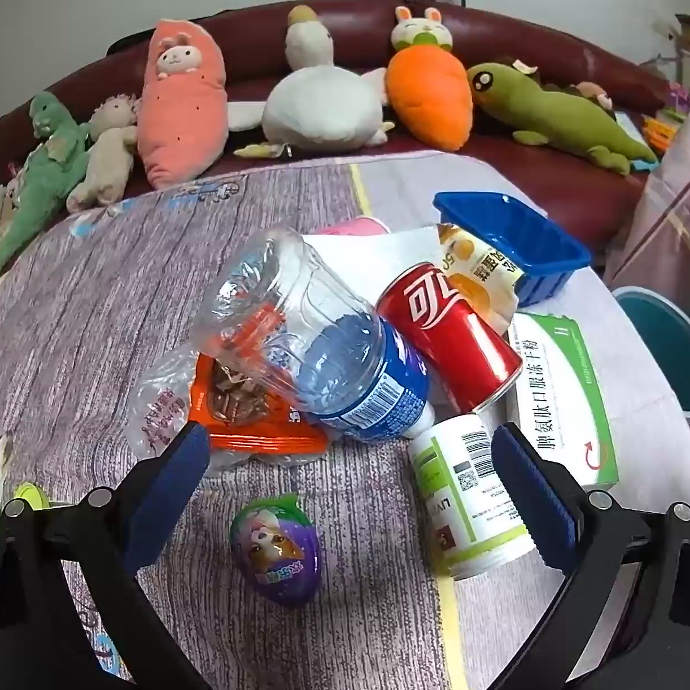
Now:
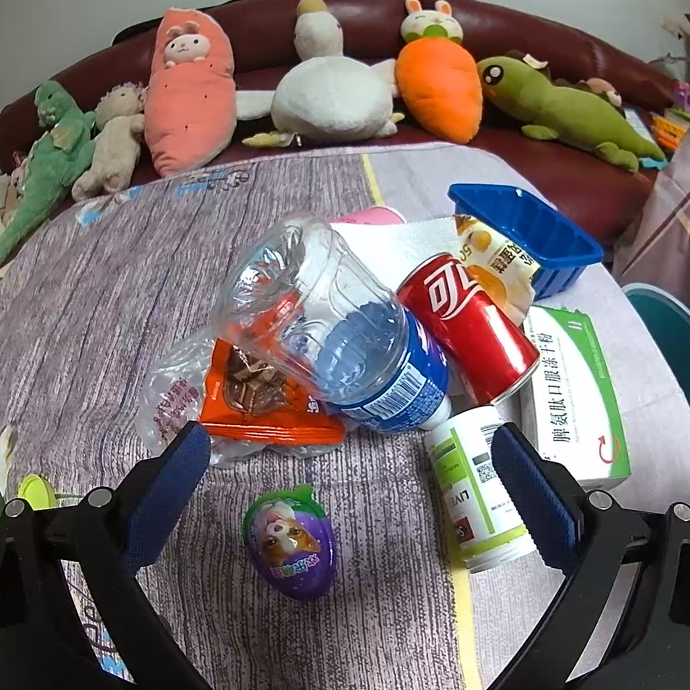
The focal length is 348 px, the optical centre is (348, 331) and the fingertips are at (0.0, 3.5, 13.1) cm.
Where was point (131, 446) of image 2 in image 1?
[122, 456]
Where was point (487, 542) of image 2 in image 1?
[469, 550]
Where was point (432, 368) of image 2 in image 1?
[410, 377]
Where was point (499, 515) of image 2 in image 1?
[481, 523]
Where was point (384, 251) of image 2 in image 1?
[367, 262]
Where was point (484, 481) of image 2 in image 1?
[465, 489]
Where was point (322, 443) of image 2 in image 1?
[305, 452]
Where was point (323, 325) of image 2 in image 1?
[297, 338]
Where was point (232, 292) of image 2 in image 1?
[212, 305]
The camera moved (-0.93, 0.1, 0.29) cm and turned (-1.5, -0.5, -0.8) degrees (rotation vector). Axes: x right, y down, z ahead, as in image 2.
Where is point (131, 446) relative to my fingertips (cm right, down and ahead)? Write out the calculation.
Match in image 1: (122, 456)
Lens distortion: too large to triangulate
Estimated depth ~ 20.6 cm
Right of the camera ~ -15.7 cm
Down from the camera ~ 8.4 cm
From the fingertips = (right, down, depth) - fingertips = (-15.7, 8.4, 20.6) - (0.0, 3.5, 13.1) = (-15.7, 4.9, 7.5) cm
Between the fingers? no
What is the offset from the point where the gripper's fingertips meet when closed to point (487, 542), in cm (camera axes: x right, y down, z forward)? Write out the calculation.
Match in image 1: (469, 550)
Lens distortion: too large to triangulate
Estimated depth ~ 13.6 cm
Right of the camera ~ 6.8 cm
Down from the camera ~ 10.3 cm
From the fingertips = (right, down, depth) - fingertips = (6.8, 10.3, 13.6) - (0.0, 3.5, 13.1) = (6.8, 6.8, 0.5) cm
Between the fingers? no
